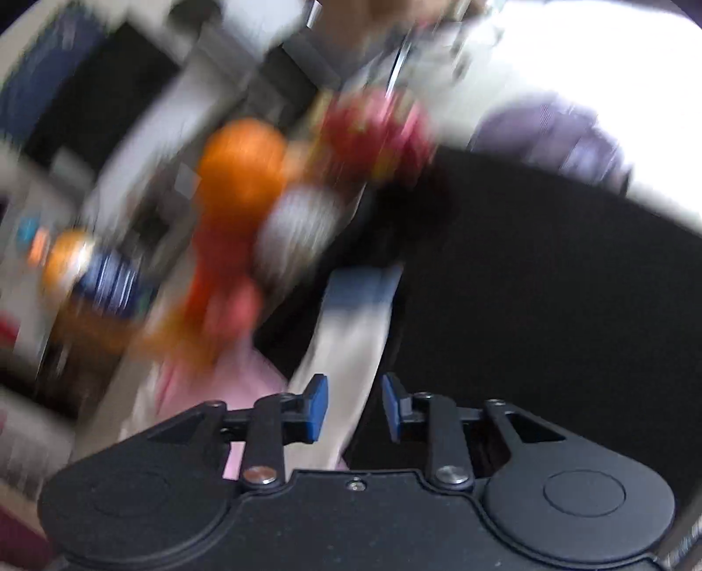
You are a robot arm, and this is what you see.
[request] Report the point-to-point distance between the spot at pixel (101, 348) and the spot at pixel (632, 237). Answer in mm.
[reply] 2584 mm or so.
[request] Work out how far the spot at pixel (459, 369) is from the camera's viewpoint. Answer in mm.
[reply] Somewhere near 210 mm.
[request] Tell me the distance between the spot at pixel (375, 25) and the spot at pixel (459, 369). Answer in mm.
[reply] It comes to 1241 mm.
[request] How far away does the spot at pixel (202, 174) sit from the point where this was shot, in mm?
[reply] Its depth is about 266 mm.
[request] Need the farther of the spot at pixel (375, 25) and the spot at pixel (632, 237) from the camera.
[reply] Farther: the spot at pixel (375, 25)
